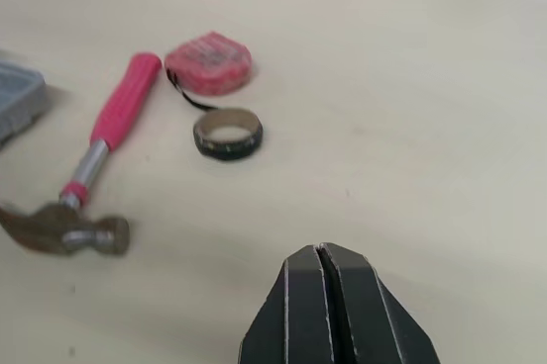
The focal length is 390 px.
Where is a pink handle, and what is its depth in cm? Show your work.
Pixel: (115, 121)
Edges: (112, 93), (139, 107)
Span in the image = sqrt((139 - 112)^2 + (107 - 93)^2) = 30 px
Actual span ≈ 2.0 cm
Distance = focal length * actual span / span in the image = 390 * 2.0 / 30 = 26.0 cm
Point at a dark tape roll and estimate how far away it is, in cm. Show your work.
Pixel: (238, 149)
Edges: (194, 137), (263, 131)
Span in the image = sqrt((263 - 194)^2 + (137 - 131)^2) = 69 px
Actual span ≈ 4.2 cm
Distance = focal length * actual span / span in the image = 390 * 4.2 / 69 = 23.7 cm
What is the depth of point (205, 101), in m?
0.275
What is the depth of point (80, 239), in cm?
18.3
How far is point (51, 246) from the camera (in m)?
0.184
